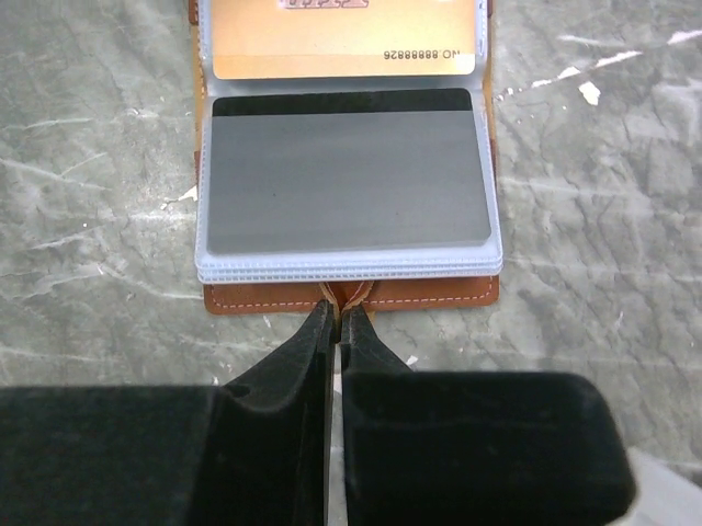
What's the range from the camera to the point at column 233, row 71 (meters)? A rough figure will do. 0.14
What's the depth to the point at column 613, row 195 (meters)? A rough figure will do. 0.16
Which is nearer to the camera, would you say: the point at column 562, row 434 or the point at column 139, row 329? point at column 562, row 434
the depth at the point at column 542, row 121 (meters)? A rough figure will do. 0.16
